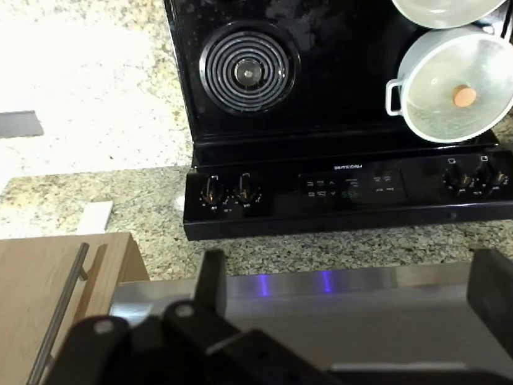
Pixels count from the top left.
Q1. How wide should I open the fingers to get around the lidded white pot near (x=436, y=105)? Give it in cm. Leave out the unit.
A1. 25.0

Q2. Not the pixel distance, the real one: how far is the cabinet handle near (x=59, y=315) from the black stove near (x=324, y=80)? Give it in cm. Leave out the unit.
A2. 78.0

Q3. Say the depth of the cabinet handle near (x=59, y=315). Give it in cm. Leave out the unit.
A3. 53.2

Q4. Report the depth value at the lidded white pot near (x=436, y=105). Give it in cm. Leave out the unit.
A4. 99.1

